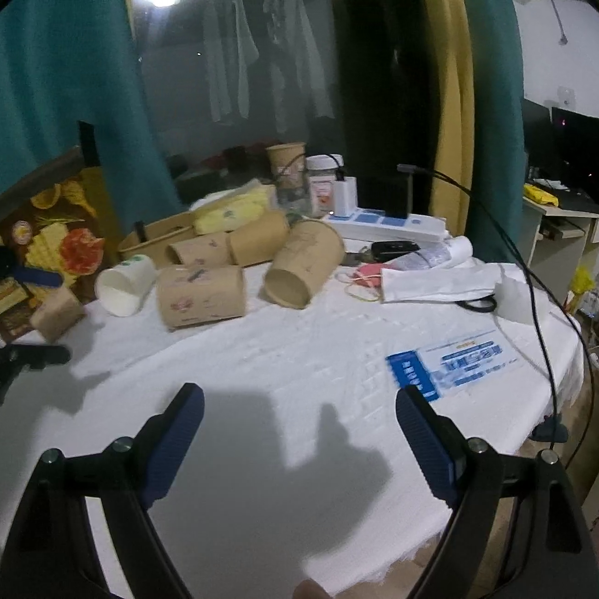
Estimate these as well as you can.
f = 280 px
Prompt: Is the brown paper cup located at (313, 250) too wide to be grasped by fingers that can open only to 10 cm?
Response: no

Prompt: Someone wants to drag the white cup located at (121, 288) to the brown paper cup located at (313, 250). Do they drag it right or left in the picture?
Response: right

